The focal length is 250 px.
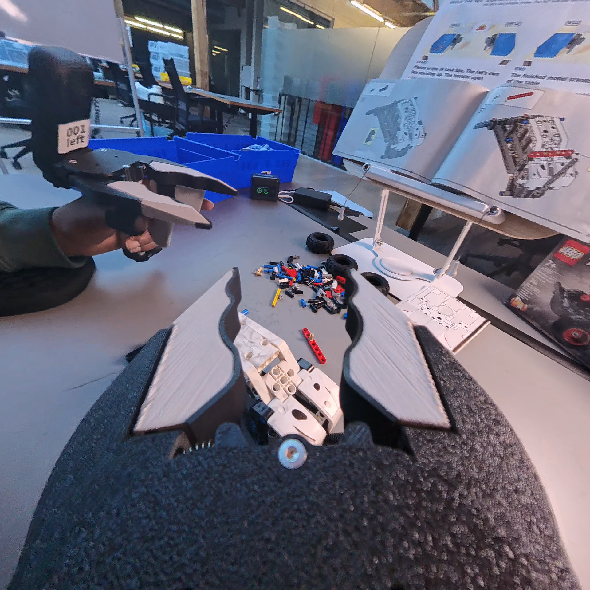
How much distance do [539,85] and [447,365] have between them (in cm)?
41.8

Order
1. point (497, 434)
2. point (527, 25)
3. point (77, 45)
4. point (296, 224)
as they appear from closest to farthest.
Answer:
point (497, 434) < point (527, 25) < point (296, 224) < point (77, 45)

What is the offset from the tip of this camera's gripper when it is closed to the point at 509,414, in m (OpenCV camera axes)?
(0.237, 0.147, 0.120)

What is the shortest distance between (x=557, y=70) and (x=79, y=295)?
0.62 meters

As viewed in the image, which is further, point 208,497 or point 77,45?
point 77,45

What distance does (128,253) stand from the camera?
12.80 inches

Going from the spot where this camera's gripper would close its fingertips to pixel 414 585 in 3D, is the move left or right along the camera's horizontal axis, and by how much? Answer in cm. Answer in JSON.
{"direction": "right", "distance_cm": 1.8}

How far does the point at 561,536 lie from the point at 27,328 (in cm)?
51.9

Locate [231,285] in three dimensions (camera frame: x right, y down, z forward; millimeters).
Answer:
(-30, -5, 118)

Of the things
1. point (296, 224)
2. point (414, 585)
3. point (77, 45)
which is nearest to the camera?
point (414, 585)

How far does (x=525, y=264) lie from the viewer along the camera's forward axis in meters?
1.87

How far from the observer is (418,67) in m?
0.37

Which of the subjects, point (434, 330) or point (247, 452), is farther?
point (434, 330)

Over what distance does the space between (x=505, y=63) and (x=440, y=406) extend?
461 mm

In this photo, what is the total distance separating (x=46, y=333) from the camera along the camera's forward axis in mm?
261

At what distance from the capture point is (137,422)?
0.06 metres

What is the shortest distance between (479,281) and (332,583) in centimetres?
61.1

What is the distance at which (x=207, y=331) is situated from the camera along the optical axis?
0.09m

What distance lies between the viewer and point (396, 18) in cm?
337.9

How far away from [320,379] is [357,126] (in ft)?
1.45

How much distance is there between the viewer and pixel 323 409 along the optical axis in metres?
0.17

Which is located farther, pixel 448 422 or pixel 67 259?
pixel 67 259

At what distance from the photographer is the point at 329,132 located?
4714mm

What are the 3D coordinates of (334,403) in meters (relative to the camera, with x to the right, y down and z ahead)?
(0.028, 0.077, 0.176)

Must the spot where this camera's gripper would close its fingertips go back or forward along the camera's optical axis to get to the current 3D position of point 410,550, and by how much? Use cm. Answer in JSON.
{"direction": "back", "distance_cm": 11.3}

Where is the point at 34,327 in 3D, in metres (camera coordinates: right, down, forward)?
(-0.278, 0.034, 0.265)

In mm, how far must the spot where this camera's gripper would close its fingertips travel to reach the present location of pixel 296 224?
460
